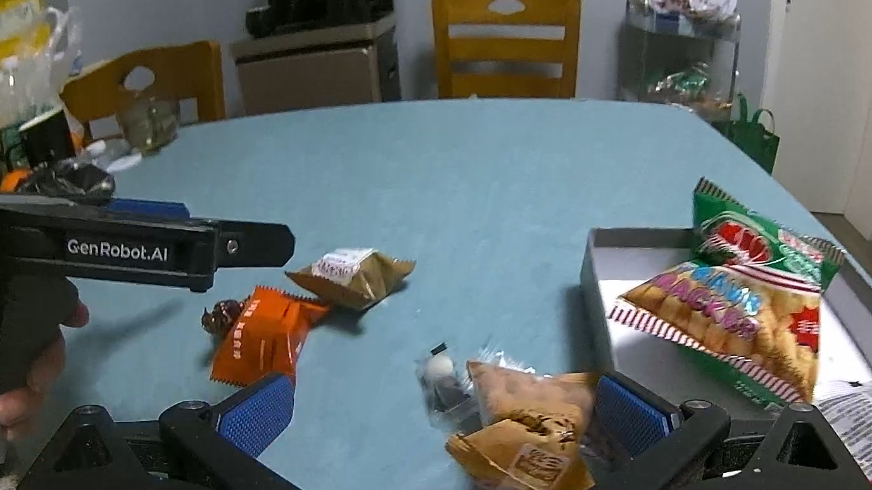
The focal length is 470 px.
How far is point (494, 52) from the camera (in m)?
1.249
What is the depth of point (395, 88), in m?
1.395
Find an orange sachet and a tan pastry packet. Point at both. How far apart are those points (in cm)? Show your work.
Orange sachet: pixel (265, 339), depth ≈ 24.2 cm
Tan pastry packet: pixel (357, 278), depth ≈ 26.5 cm
Difference across the image ≈ 5.8 cm
Depth difference = 26.5 − 24.2 = 2.3 cm
Total distance = √(difference across the image² + depth difference²) = √(5.8² + 2.3²) = 6.2 cm
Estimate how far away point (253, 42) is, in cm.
107.8
